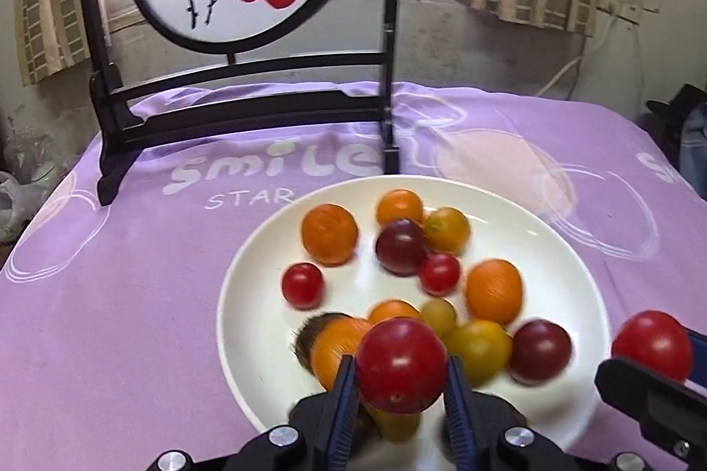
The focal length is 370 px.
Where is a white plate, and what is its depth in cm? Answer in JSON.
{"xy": [248, 302], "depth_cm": 23.1}
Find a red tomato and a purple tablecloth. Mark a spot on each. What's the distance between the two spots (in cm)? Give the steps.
Red tomato: pixel (402, 364), depth ≈ 10.4 cm
Purple tablecloth: pixel (103, 331), depth ≈ 21.9 cm
Offset in the image plane ≈ 23.2 cm
Depth offset = 21.9 - 10.4 = 11.5 cm
Distance = sqrt(offset in the image plane^2 + depth offset^2) = sqrt(23.2^2 + 11.5^2) = 25.9 cm
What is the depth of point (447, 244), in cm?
27.0
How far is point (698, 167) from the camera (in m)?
0.754
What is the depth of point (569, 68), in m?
0.914
